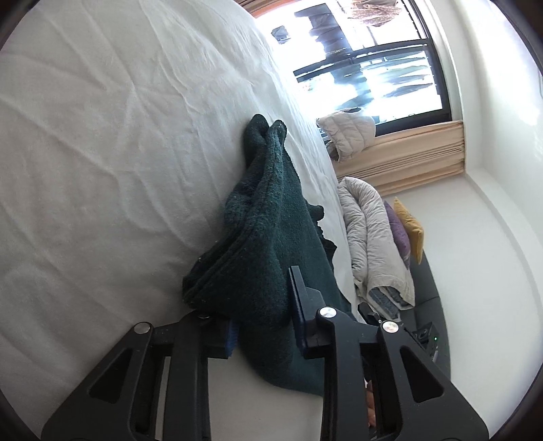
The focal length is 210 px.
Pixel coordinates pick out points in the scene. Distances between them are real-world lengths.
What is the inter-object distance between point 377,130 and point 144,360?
2.68 meters

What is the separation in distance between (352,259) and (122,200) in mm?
1182

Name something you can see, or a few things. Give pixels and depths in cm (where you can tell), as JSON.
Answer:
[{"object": "dark green knitted garment", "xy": [268, 244]}, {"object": "grey duvet", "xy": [370, 237], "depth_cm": 112.7}, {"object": "white bed sheet", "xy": [102, 153], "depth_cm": 6.8}]

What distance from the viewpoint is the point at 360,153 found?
2.16 m

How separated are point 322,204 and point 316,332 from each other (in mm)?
534

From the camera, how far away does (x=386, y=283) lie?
906 millimetres

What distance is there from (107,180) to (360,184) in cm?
150.2

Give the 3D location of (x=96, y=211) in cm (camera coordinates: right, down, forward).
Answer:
(-6.8, -0.2, 6.3)

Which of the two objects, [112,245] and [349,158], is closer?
[112,245]

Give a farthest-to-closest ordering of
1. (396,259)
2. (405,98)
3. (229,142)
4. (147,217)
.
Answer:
1. (405,98)
2. (396,259)
3. (229,142)
4. (147,217)

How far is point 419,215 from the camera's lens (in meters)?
1.99

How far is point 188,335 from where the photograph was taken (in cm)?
6.5

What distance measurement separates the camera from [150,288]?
81mm

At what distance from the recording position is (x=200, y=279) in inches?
3.41

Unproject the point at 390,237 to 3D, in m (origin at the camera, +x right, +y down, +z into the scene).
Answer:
(0.730, 0.120, 1.077)

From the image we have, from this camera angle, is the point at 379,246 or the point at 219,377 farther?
the point at 379,246

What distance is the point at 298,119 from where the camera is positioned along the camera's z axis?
620mm

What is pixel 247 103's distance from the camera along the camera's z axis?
246mm
